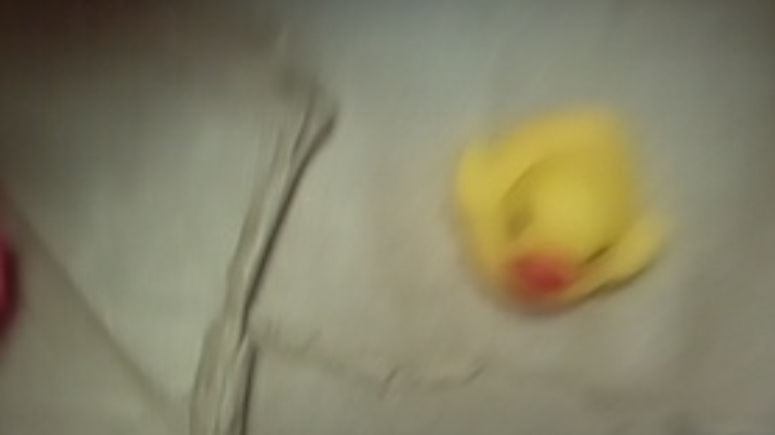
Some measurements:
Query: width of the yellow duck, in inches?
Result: about 1.2 inches
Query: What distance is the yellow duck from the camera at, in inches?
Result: about 5.7 inches
